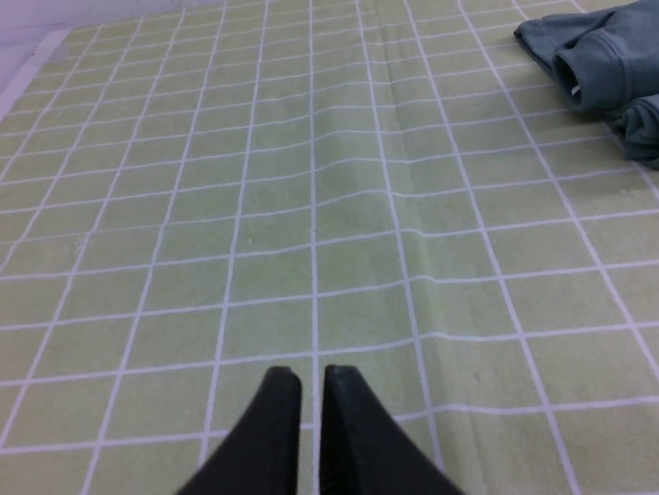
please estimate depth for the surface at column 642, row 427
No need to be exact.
24 centimeters

